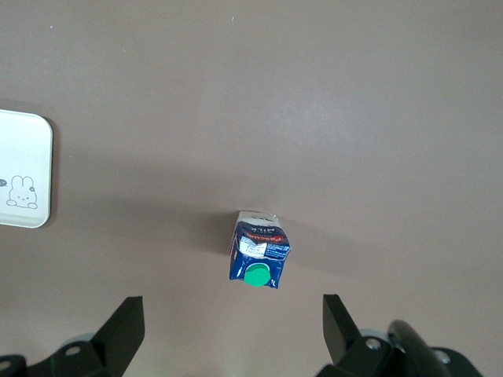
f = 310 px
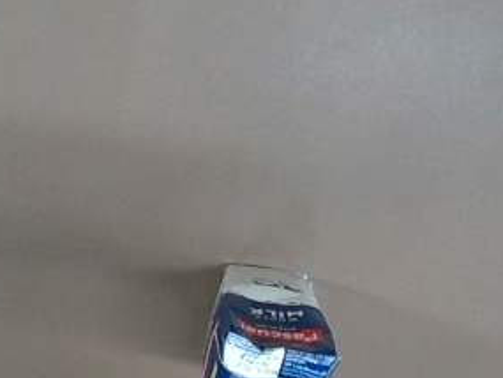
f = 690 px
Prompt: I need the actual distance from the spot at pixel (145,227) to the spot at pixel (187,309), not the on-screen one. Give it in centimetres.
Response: ~8.2 cm

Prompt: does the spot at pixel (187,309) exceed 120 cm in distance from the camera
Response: No

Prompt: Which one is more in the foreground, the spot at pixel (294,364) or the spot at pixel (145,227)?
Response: The spot at pixel (294,364)

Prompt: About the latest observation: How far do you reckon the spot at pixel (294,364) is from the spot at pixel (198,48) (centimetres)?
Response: ~28.4 cm

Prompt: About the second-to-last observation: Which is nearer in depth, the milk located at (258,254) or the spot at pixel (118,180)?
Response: The milk located at (258,254)

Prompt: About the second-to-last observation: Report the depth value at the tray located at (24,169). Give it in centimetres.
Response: ~58.0 cm

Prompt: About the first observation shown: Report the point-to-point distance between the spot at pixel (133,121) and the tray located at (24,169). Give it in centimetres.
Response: ~23.3 cm

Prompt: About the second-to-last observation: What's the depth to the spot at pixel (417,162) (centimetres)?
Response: ~57.2 cm

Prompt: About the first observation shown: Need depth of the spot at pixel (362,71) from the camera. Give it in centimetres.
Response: ~54.7 cm

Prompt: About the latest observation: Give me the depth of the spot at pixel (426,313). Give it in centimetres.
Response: ~58.9 cm

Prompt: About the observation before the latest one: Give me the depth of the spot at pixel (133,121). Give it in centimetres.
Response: ~56.7 cm

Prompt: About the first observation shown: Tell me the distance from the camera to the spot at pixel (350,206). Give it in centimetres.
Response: ~58.7 cm

